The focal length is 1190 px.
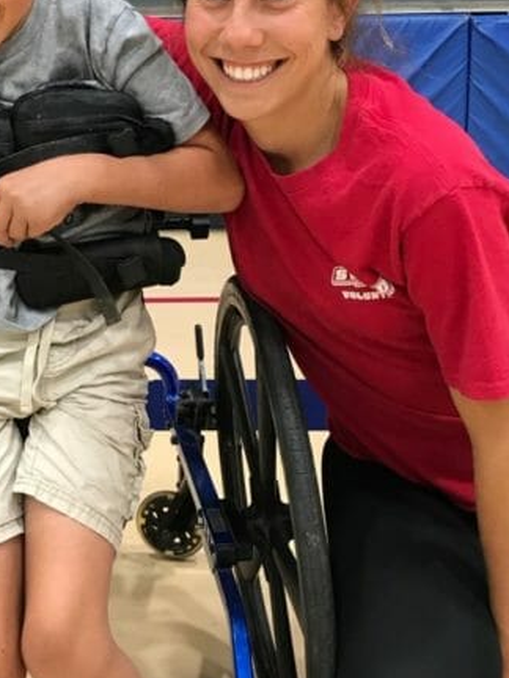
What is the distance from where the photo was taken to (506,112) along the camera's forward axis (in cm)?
359

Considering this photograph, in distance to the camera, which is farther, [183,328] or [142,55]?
[183,328]

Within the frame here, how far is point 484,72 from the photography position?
3.57 metres

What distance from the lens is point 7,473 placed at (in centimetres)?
133

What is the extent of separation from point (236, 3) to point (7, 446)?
0.55 m

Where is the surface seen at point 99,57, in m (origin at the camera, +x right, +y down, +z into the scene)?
(-0.17, -0.32, 1.31)

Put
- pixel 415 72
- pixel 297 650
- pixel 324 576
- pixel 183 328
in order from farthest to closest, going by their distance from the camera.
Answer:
pixel 415 72
pixel 183 328
pixel 297 650
pixel 324 576

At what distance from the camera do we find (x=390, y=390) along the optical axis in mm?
1386

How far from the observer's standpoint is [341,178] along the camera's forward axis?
124 centimetres

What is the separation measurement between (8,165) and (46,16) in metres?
0.19

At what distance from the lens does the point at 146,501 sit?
2.00 meters

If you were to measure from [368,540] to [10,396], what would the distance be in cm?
44

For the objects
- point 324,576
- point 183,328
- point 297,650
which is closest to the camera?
point 324,576

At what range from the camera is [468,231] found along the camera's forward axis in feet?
3.86

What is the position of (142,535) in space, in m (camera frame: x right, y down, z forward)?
(-0.19, 0.33, 2.02)

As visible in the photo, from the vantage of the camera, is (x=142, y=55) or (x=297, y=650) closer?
(x=142, y=55)

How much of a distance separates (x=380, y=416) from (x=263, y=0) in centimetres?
52

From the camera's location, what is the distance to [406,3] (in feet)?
11.9

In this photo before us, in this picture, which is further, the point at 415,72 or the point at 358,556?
the point at 415,72

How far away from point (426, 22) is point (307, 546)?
2.58 meters

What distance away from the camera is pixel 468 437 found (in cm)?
134

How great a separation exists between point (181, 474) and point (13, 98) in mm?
842

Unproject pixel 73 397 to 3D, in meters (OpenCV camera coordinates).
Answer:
(-0.21, 0.07, 1.37)
